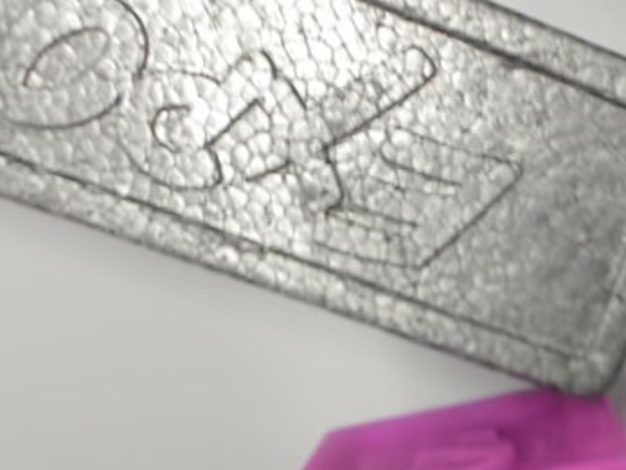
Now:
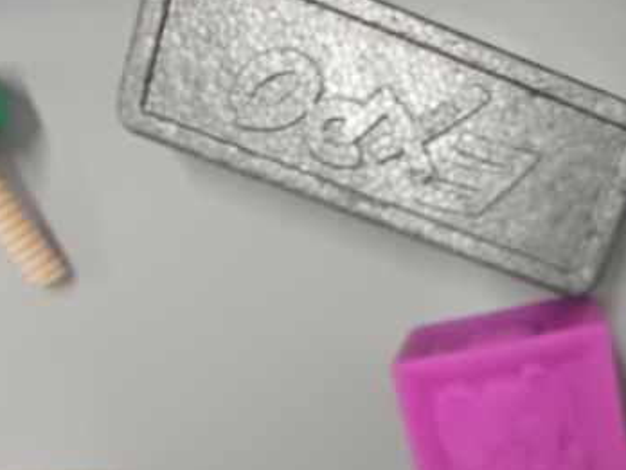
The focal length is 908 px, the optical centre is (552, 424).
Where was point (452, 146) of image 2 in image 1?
[374, 152]
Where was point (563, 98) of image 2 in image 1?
[561, 70]
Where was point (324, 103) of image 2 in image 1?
[153, 80]
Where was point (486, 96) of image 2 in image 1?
[430, 67]
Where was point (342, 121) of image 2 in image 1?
[185, 110]
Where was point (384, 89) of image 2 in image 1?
[255, 55]
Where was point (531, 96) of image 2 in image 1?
[507, 67]
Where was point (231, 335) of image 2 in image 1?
[45, 448]
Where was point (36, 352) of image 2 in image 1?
out of view
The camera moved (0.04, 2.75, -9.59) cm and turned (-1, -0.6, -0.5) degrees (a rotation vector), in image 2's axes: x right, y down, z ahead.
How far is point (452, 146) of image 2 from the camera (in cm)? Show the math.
Match in image 1: (374, 152)
Lens distortion: small
With the camera's turn undone = (374, 152) rotated by (1, 0.6, 0.5) degrees = (385, 134)
Disparity in x = 385 - 452 = -67 px
Pixels from centre = 385 - 552 = -167 px
Depth = (focal length · move right - pixels from centre · move ahead) / disparity = (908 · 0.04 - (-167) · (-9.59)) / (-67) = (36.32 - 1601.53) / (-67) = -1565.21 / (-67) = 23.4 cm
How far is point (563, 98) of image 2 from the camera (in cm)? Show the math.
Match in image 1: (561, 70)
Lens distortion: small
With the camera's turn undone = (561, 70) rotated by (1, 0.6, 0.5) degrees = (574, 52)
Disparity in y = 52 - 98 = -46 px
Pixels from centre = 52 - 424 = -372 px
Depth = (focal length · move down - pixels from centre · move ahead) / disparity = (908 · 2.75 - (-372) · (-9.59)) / (-46) = (2497 - 3567.48) / (-46) = -1070.48 / (-46) = 23.3 cm
